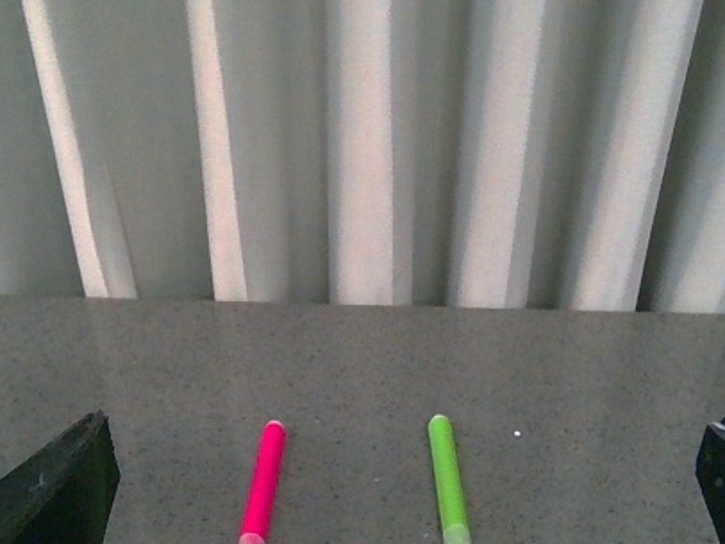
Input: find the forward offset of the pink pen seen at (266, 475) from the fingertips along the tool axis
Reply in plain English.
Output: To be level with the pink pen seen at (266, 475), the gripper must still advance 251 millimetres.
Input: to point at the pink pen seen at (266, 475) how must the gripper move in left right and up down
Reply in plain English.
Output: Centering the claw on the pink pen seen at (266, 475) means moving it 53 millimetres to the left and 264 millimetres down.
